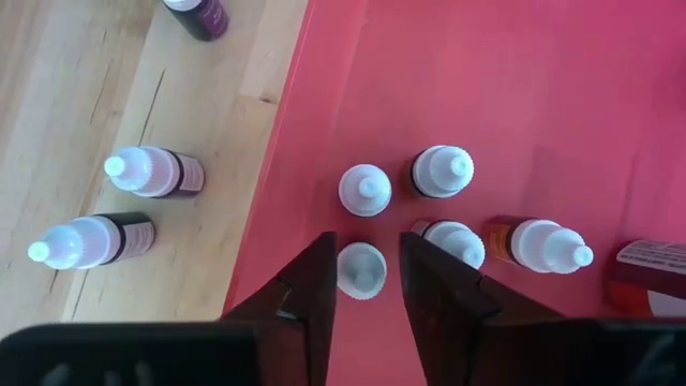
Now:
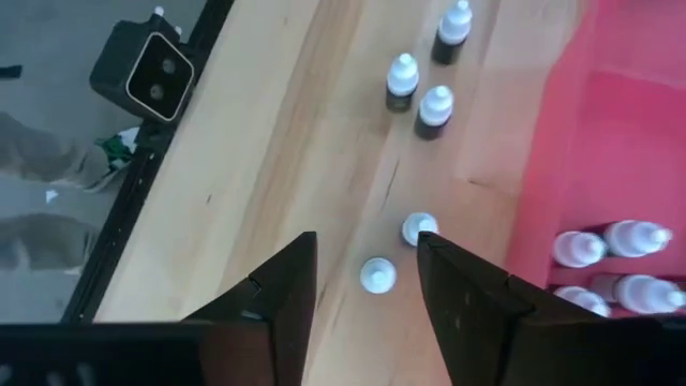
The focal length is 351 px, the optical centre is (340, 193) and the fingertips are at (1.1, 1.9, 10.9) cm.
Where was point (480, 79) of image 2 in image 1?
out of view
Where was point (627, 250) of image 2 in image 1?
[432, 189]
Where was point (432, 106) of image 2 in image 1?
out of view
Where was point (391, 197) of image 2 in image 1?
[154, 123]
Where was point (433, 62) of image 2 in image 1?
out of view
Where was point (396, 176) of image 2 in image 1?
[159, 93]
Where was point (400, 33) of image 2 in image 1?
out of view
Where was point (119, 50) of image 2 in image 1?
out of view
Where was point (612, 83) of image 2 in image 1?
out of view
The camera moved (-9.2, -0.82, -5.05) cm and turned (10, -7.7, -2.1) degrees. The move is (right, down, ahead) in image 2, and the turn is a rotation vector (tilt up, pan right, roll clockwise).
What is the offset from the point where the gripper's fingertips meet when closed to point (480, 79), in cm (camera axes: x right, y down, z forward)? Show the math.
Match in image 1: out of view, so can't triangulate
Depth ~ 22.8 cm
Right of the camera = (x - centre x) * depth / focal length = (480 - 340) * 22.8 / 351 = 9.1 cm
Down from the camera = (y - centre y) * depth / focal length = (79 - 193) * 22.8 / 351 = -7.4 cm
From the fingertips = (right, down, depth) - fingertips = (9.1, -7.4, 22.8) - (1.1, 1.9, 10.9) = (8.0, -9.3, 11.9) cm
If I closed now, would that point be between the fingertips? no
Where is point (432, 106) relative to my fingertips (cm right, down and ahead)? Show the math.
Match in image 1: out of view, so can't triangulate
Depth ~ 18.8 cm
Right of the camera = (x - centre x) * depth / focal length = (432 - 340) * 18.8 / 351 = 4.9 cm
Down from the camera = (y - centre y) * depth / focal length = (106 - 193) * 18.8 / 351 = -4.7 cm
From the fingertips = (right, down, depth) - fingertips = (4.9, -4.7, 18.8) - (1.1, 1.9, 10.9) = (3.8, -6.6, 7.9) cm
If I closed now, would that point be between the fingertips? no
